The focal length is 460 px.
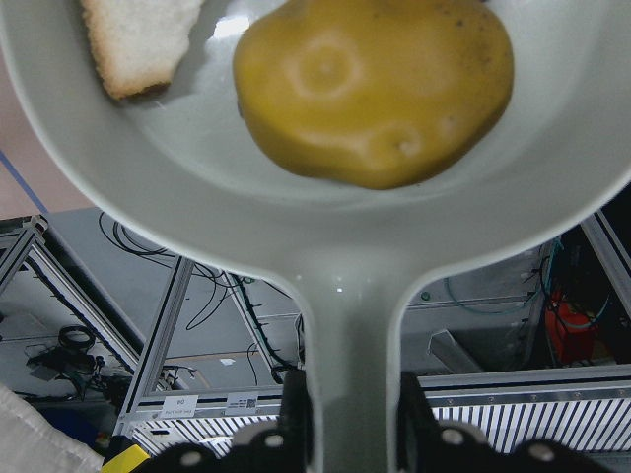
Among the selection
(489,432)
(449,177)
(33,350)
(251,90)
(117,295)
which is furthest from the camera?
(33,350)

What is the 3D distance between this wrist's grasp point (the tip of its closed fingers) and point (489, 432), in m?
0.952

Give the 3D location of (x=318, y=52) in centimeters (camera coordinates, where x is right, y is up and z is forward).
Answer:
(0.0, 5.8, 14.3)

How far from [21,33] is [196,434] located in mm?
1027

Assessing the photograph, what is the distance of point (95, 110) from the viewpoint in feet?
0.541

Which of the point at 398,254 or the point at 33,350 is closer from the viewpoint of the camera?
the point at 398,254

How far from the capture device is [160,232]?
14.3cm

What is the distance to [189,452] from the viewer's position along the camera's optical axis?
0.105 meters

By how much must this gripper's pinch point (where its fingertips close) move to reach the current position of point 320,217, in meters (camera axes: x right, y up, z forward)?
(-0.010, 0.065, 0.022)

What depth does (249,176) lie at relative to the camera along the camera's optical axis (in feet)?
0.622

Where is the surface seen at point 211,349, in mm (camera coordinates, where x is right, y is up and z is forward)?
(-502, -534, 2171)

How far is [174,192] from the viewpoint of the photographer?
0.167 m

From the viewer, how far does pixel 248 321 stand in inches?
75.22

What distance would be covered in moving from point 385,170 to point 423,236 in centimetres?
3.1

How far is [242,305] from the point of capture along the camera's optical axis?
1842 millimetres

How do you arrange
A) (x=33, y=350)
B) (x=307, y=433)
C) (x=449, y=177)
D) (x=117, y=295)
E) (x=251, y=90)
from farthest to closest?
(x=33, y=350), (x=117, y=295), (x=449, y=177), (x=251, y=90), (x=307, y=433)

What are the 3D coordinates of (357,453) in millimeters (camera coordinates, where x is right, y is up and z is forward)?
(11, -61, 129)

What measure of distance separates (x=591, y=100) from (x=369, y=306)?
0.110 metres

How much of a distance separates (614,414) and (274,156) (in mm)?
1009

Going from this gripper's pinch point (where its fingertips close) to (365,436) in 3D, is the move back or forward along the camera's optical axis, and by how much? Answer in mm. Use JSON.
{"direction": "back", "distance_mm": 30}

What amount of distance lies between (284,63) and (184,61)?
0.185 ft

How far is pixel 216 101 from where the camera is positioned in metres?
0.187

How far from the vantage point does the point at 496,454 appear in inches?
4.34

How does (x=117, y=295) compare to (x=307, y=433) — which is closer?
(x=307, y=433)

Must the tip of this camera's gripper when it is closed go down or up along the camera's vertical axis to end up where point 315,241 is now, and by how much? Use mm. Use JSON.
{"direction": "up", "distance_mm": 56}

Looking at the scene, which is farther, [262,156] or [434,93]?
[262,156]

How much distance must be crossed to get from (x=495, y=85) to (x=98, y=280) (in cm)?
206.1
